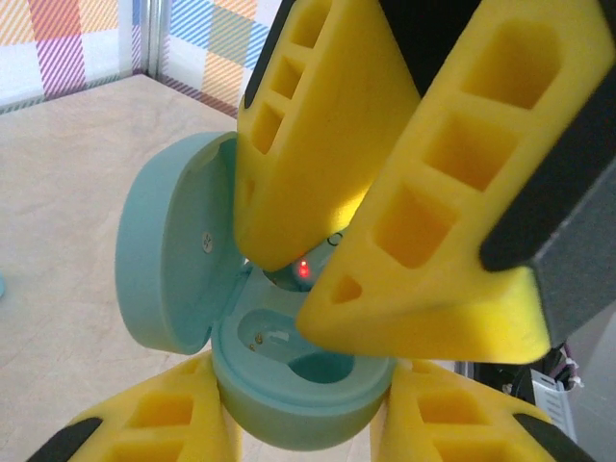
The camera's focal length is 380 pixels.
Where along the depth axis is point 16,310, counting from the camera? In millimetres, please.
340 mm

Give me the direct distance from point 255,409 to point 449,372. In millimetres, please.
39 mm

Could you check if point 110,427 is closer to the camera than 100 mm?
Yes

